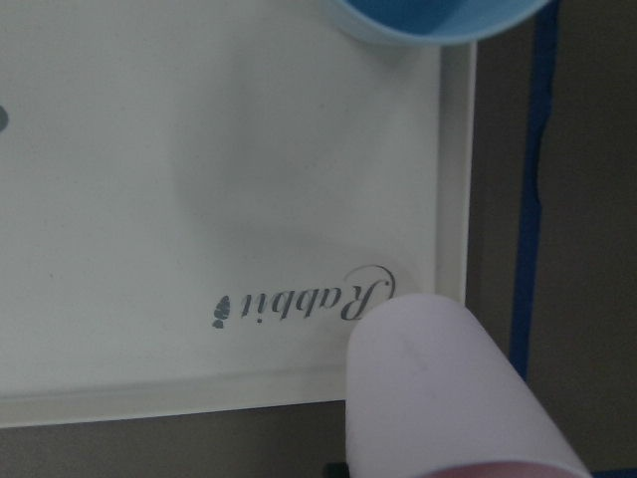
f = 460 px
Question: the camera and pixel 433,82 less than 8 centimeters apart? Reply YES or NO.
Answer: NO

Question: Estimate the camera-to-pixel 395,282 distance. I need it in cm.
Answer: approximately 21.2 centimeters

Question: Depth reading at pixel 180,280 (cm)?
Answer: approximately 20.9 centimeters

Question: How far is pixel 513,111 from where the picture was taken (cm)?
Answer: approximately 19.5 centimeters

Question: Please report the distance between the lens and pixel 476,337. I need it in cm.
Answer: approximately 16.1 centimeters

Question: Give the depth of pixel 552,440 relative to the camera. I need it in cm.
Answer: approximately 12.8 centimeters

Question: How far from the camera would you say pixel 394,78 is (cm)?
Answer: approximately 18.7 centimeters

